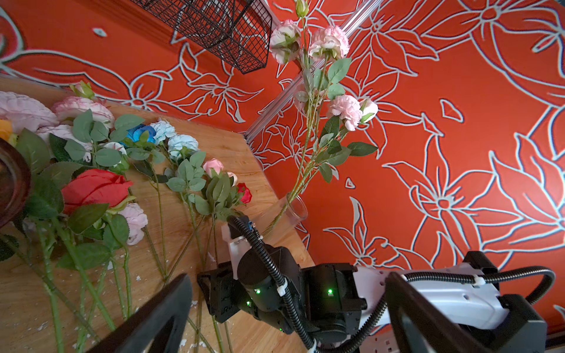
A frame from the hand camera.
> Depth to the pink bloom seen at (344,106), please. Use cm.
~40.1 cm
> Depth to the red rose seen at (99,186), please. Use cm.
~27.5 cm
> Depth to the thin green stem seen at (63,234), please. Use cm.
~24.5 cm
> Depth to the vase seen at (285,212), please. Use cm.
~43.4 cm
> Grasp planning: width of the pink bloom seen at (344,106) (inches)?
~1.9 in
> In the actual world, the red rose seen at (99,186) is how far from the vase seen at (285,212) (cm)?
~31.1 cm
